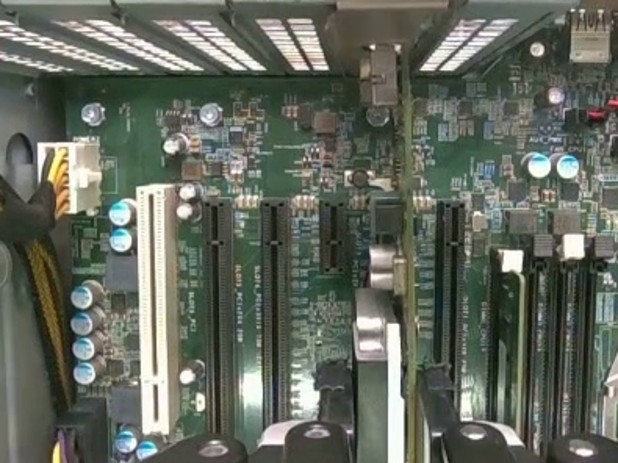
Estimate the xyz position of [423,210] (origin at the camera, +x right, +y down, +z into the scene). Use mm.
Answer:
(41, -8, 215)

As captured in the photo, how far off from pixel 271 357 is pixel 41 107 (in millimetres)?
119

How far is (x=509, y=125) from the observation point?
21.0cm

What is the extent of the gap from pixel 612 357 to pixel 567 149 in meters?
0.077

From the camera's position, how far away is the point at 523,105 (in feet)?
0.684

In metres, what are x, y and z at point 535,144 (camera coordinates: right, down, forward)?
(0.080, -0.031, 0.210)

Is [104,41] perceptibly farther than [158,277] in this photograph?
No

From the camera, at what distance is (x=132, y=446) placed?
0.229m

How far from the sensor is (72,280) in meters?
0.229

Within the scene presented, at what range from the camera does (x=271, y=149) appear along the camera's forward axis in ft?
0.715

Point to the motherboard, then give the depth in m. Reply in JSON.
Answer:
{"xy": [326, 155], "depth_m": 0.216}

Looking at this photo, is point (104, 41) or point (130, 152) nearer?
point (104, 41)

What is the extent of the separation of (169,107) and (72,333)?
0.088 m

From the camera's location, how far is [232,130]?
0.218m

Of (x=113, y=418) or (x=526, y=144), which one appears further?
(x=113, y=418)

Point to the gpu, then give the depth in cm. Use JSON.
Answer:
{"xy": [382, 437], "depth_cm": 14.6}

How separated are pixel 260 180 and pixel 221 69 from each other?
0.041 m

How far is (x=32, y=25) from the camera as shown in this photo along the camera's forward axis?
0.127m

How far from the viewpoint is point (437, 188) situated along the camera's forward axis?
0.705 ft
